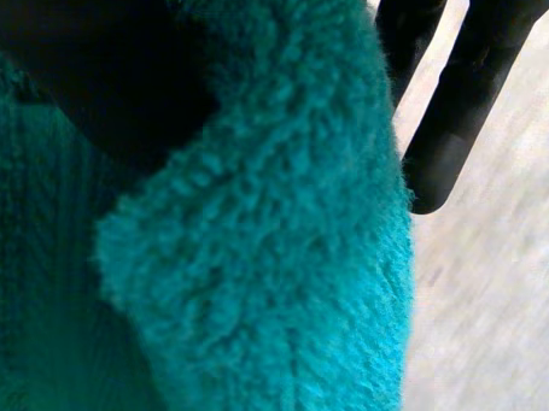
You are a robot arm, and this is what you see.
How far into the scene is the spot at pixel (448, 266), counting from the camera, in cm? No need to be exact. 51 cm
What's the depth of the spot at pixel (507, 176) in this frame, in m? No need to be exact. 0.53 m
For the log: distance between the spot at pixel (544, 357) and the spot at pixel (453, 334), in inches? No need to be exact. 4 in
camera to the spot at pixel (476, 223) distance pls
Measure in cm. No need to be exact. 52 cm
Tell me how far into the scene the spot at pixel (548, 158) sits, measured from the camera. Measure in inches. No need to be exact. 21 in
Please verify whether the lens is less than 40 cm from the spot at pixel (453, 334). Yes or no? no
